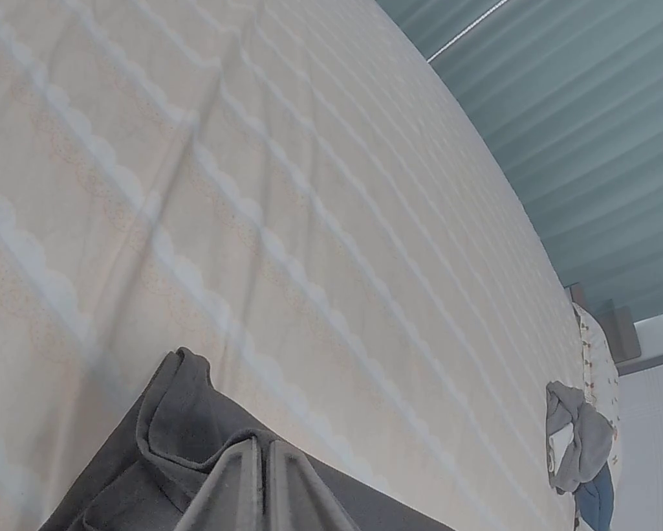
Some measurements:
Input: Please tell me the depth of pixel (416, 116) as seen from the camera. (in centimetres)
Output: 65.9 cm from the camera.
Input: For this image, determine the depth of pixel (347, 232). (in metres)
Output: Its depth is about 0.332 m.
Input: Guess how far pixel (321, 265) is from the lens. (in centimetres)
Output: The depth is 28.9 cm.
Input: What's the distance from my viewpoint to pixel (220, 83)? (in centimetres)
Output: 28.6 cm from the camera.
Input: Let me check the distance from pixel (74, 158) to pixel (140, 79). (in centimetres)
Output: ~10.3 cm
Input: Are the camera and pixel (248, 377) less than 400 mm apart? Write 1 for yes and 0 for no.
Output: 1
